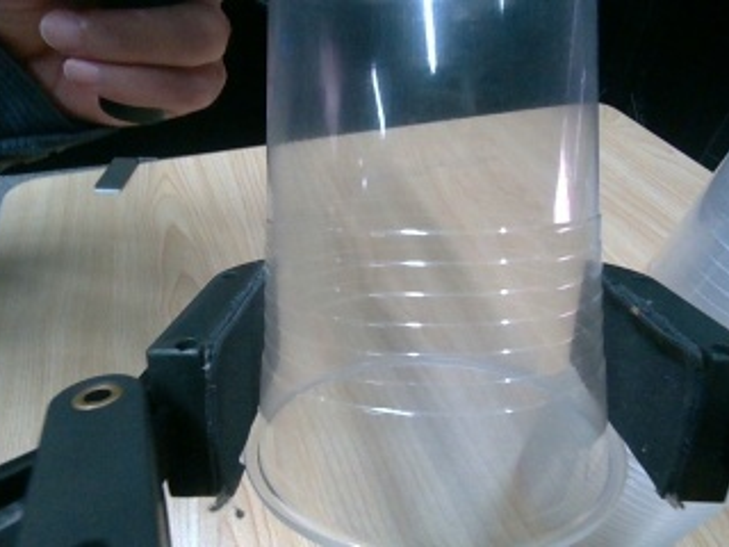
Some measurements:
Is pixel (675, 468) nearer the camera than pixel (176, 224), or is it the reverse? Pixel (675, 468).
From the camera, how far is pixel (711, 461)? 70 mm.
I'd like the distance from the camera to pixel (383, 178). 69 mm.
